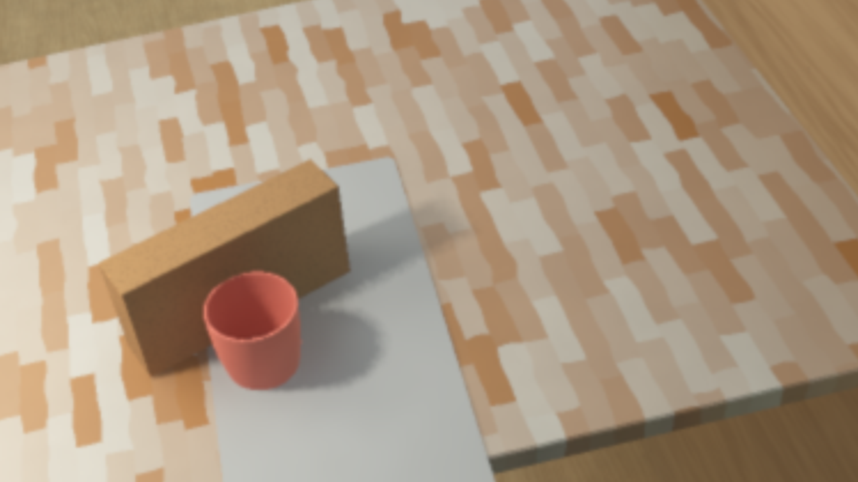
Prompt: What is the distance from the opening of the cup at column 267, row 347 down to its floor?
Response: 0.072 m

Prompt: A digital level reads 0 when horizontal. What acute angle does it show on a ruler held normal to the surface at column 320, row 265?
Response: 0 deg

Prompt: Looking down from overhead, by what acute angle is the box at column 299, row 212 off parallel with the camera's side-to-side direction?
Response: 35 deg

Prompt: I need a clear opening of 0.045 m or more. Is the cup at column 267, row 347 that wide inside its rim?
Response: yes

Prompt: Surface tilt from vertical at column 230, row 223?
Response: 89 deg

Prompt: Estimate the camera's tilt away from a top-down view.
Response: 46 deg

